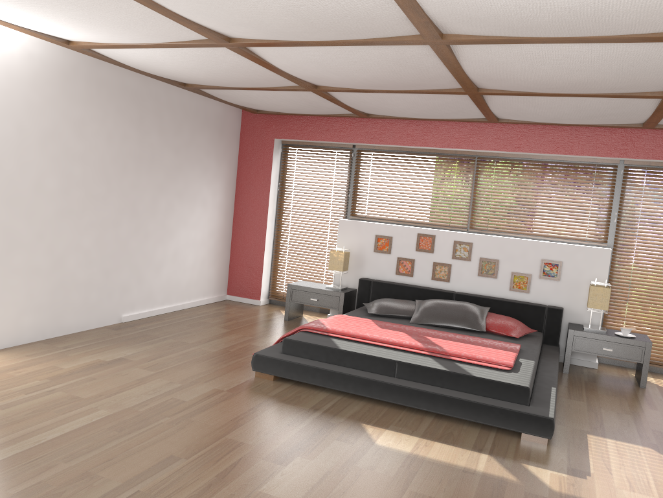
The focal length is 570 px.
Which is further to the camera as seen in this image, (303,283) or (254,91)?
(303,283)

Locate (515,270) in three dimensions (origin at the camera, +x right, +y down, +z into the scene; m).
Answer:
(1.92, 0.22, 6.00)

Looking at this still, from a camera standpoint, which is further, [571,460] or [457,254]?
[457,254]

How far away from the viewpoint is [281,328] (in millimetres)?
6149

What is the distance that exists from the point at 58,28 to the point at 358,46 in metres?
1.93

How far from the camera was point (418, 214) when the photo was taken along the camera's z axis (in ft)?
21.9

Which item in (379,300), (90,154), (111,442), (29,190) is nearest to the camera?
(111,442)

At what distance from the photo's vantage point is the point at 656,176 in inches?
225

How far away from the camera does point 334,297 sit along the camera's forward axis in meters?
6.31

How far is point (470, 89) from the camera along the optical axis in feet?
14.5

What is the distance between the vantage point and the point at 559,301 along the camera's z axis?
584 centimetres

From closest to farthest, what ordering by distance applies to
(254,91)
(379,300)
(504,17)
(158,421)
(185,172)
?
1. (504,17)
2. (158,421)
3. (254,91)
4. (379,300)
5. (185,172)

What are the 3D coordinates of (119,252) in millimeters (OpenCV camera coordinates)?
(-2060, 35, 5577)

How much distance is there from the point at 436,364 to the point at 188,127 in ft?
12.7

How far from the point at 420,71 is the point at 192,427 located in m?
2.74

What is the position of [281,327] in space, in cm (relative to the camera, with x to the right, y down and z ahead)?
(-53, 85, 618)

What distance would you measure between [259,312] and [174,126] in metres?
2.33

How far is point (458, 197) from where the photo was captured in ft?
21.2

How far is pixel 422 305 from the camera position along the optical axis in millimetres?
5673

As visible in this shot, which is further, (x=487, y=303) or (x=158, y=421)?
(x=487, y=303)

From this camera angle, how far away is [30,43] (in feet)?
14.5

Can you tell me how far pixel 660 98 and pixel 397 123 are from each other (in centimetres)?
290

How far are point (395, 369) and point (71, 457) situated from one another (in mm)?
2174
